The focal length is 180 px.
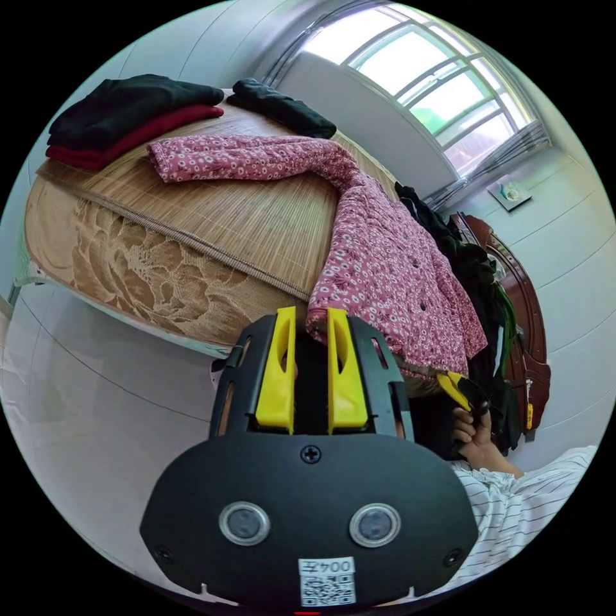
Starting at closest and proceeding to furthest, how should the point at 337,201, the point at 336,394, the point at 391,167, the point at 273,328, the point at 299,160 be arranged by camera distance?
the point at 336,394 < the point at 273,328 < the point at 299,160 < the point at 337,201 < the point at 391,167

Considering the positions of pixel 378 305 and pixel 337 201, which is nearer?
pixel 378 305

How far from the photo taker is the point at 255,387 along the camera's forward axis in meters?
0.071

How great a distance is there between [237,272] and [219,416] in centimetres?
17.5

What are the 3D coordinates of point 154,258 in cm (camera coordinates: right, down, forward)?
(-18.5, -6.7, 16.1)

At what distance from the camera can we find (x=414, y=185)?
1788 mm

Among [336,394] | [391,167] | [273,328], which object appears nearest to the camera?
[336,394]

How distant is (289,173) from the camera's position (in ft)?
0.975

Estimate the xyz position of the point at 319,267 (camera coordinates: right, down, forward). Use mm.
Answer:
(12, -72, 272)

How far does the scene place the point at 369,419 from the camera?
0.204 ft

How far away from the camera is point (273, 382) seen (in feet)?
0.241

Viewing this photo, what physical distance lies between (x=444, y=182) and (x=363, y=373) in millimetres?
2943

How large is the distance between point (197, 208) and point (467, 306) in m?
0.956

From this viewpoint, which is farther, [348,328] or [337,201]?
[337,201]

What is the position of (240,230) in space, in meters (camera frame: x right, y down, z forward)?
(-0.094, -0.111, 0.214)

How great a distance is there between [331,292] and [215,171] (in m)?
0.249

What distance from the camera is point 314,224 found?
1.014ft

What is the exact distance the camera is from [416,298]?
38.0cm

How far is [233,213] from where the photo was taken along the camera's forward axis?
217 millimetres

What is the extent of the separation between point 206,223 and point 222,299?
0.099 m

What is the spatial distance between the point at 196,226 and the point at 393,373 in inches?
9.59

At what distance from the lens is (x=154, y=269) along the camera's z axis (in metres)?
0.166
